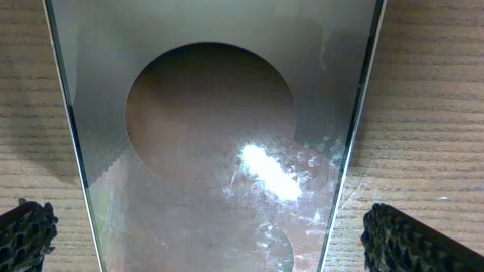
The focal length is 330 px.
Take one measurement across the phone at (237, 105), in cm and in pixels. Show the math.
Physical size ≈ 8.1 cm
Opposite edges: (65, 105), (361, 105)
Apparent size = 361 − 65 = 296 px
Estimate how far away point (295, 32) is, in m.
0.081
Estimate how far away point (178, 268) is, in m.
0.115
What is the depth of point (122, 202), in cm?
10.4
